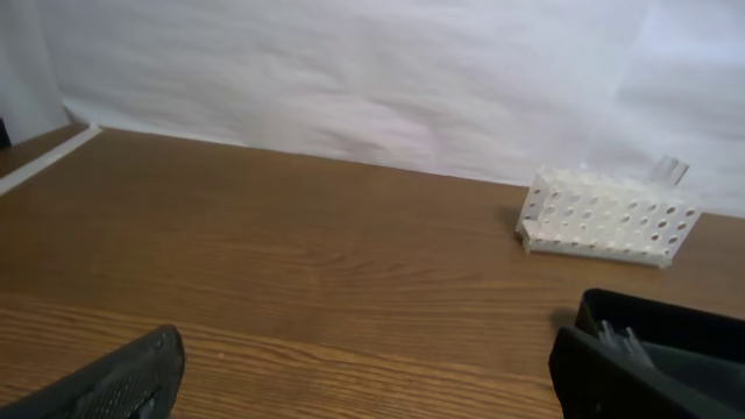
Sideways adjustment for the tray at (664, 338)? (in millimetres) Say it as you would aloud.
right: two hundred fifty-eight millimetres
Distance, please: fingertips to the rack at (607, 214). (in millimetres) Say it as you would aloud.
four hundred forty-two millimetres
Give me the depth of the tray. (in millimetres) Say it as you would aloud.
three hundred thirty-seven millimetres
